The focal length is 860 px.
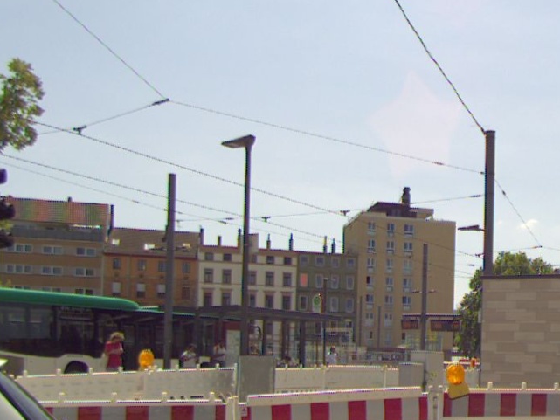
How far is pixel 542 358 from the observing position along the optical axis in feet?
48.0

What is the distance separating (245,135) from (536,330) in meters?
5.93

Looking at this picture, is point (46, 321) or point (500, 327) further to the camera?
point (46, 321)

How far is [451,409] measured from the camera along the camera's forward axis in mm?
8960

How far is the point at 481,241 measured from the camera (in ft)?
71.2

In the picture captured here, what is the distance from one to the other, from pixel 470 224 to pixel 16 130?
33203 mm

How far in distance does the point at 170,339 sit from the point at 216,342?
5332mm

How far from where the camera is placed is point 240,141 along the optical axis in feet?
47.0

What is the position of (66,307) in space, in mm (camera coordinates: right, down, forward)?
(-7297, 3400, 31948)

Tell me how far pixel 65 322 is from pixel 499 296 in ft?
60.1

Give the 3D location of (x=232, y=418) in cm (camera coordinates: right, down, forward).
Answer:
(-43, 186, 806)

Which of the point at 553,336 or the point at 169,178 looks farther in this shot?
the point at 169,178

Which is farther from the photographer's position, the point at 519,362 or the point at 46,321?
the point at 46,321

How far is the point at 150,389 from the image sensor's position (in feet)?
42.2

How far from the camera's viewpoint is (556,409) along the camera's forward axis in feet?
30.5

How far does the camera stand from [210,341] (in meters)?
30.2

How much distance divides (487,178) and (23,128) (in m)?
36.9

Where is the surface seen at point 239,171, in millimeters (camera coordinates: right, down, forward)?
(-574, -552, 14220)

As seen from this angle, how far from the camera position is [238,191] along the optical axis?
46.5 ft

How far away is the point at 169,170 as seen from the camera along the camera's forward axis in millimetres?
30387

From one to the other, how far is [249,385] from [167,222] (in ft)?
55.7
